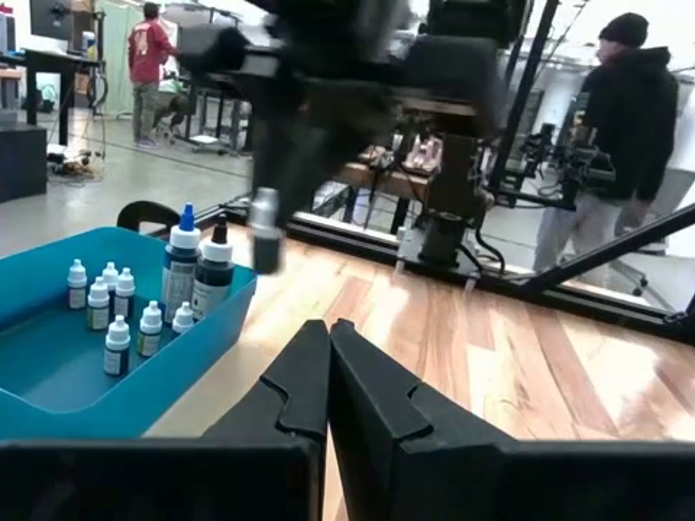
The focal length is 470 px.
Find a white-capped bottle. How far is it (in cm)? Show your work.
Location: (118, 337)
Edge pixels: (117, 317), (117, 375)
Span in pixels = 375 - 317 = 58 px
Real span ≈ 4.7 cm
Depth = focal length × real span / span in pixels = 470 × 4.7 / 58 = 38.1 cm
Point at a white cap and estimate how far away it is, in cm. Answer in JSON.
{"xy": [110, 274], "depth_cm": 45.6}
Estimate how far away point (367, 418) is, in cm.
7.0
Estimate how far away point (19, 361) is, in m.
0.377
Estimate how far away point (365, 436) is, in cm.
7.1
